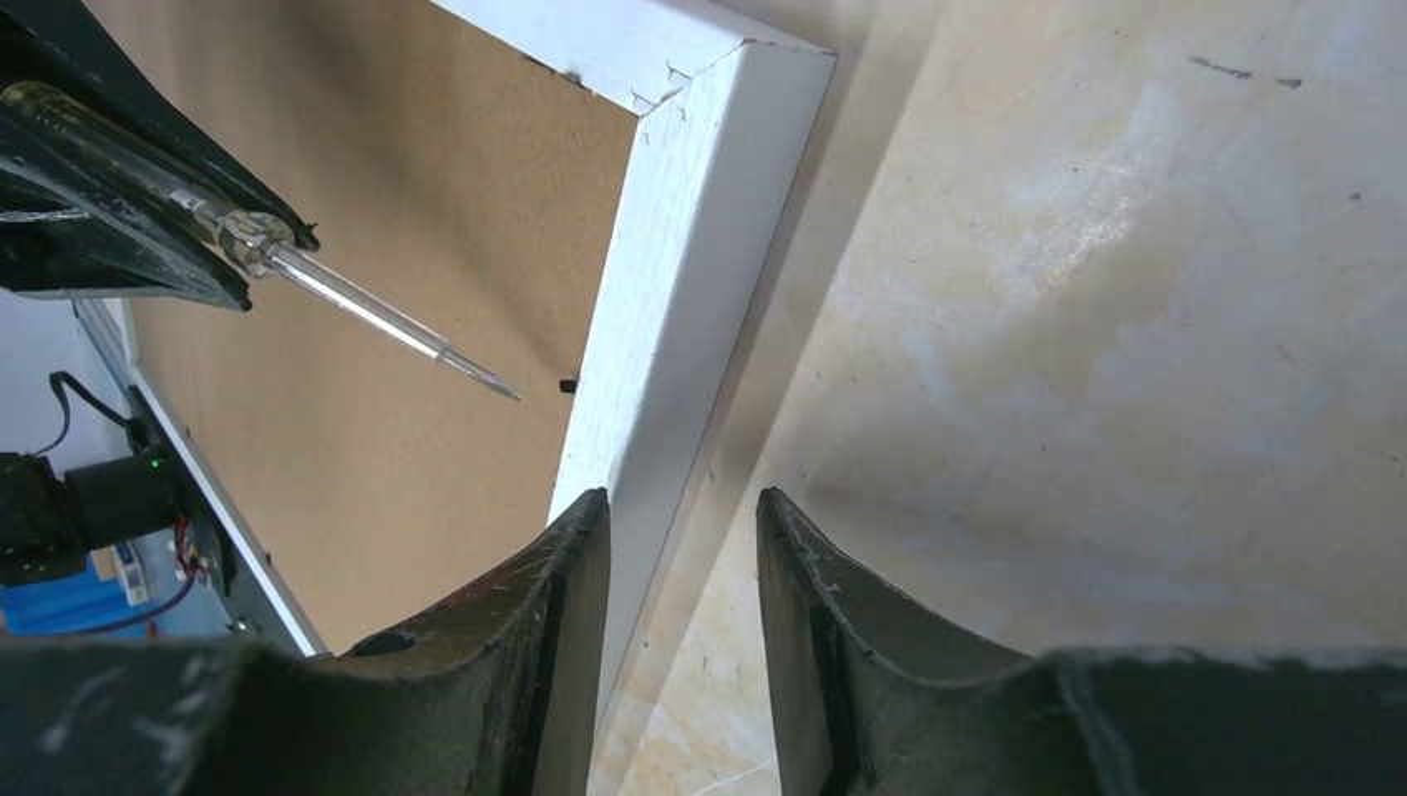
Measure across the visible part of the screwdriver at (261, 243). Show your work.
Real size ≈ 1.4 cm
Endpoints: (244, 270), (278, 219)
Size in the image = √((278 - 244)² + (270 - 219)²) = 61 px
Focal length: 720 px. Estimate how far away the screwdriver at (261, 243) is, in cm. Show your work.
Distance from the camera = focal length × real size / size in the image = 720 × 1.4 / 61 = 16.5 cm
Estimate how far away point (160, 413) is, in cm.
45.9
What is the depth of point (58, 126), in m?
0.158
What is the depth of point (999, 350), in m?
0.116
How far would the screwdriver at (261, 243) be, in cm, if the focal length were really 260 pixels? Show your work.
Distance from the camera = focal length × real size / size in the image = 260 × 1.4 / 61 = 6.0 cm
